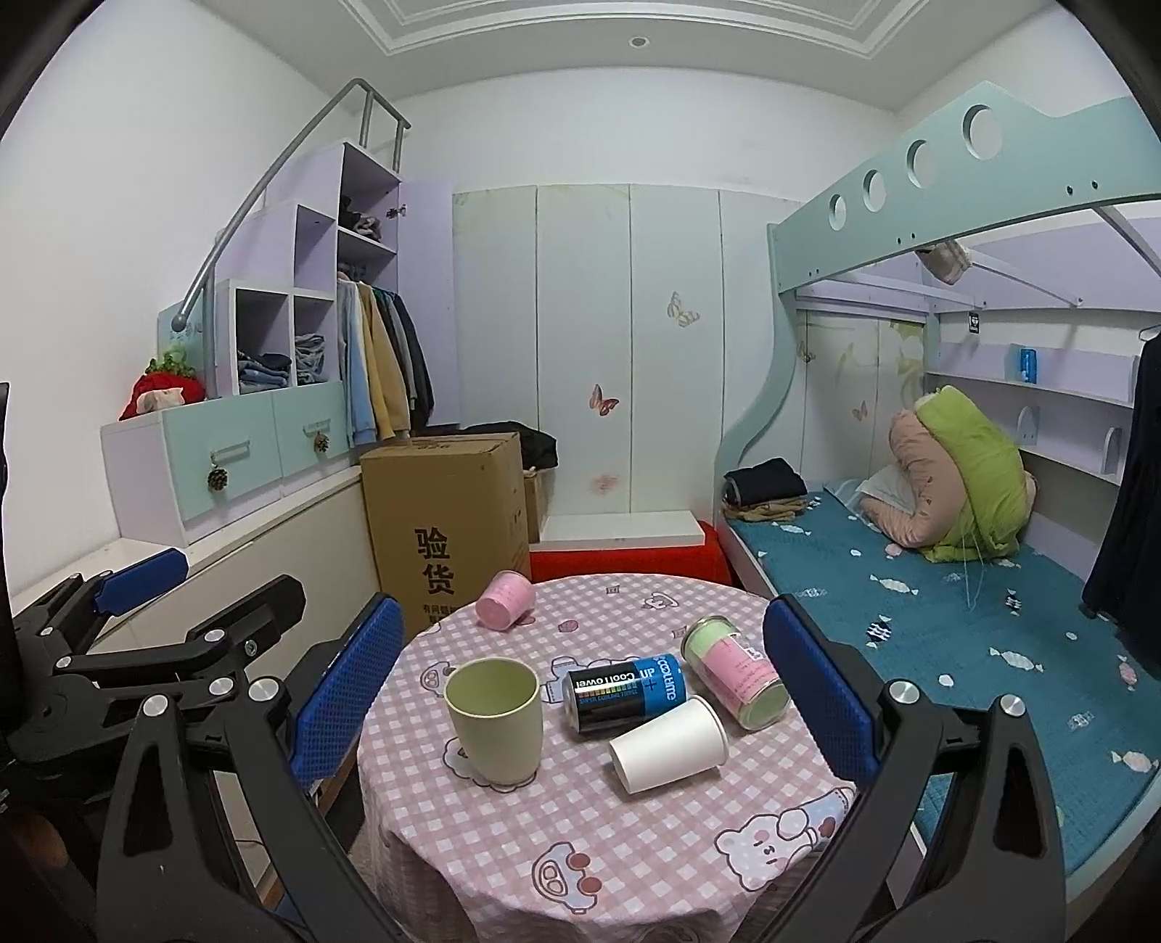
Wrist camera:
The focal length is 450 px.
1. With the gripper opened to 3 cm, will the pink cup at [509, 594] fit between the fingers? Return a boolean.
False
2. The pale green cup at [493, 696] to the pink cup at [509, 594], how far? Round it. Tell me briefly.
I'd say 23 cm.
